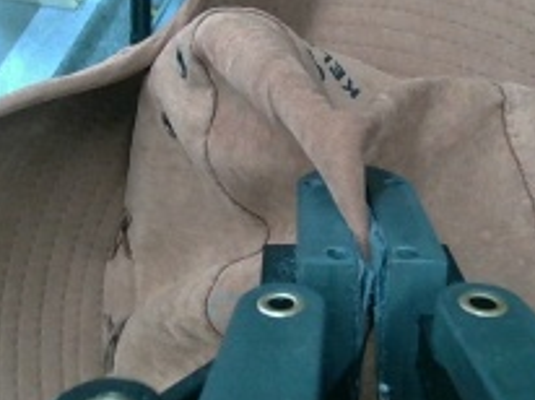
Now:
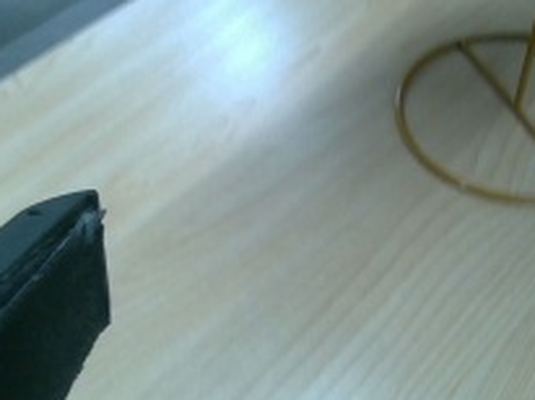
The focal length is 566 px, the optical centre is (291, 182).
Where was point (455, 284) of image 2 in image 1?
out of view
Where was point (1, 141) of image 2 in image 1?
out of view
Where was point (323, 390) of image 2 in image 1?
out of view
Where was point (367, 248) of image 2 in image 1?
out of view
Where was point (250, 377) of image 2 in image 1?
out of view
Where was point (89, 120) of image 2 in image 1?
out of view
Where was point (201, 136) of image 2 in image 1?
out of view
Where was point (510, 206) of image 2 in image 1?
out of view
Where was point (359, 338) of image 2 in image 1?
out of view
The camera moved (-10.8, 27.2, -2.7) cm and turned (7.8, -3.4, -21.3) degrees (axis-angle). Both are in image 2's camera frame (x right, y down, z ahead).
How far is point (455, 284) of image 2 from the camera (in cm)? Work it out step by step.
Same point in image 1: out of view, so can't triangulate
Estimated depth ≈ 30.6 cm
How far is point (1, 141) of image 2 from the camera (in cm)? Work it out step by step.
Same point in image 1: out of view, so can't triangulate
Estimated depth ≈ 41.8 cm
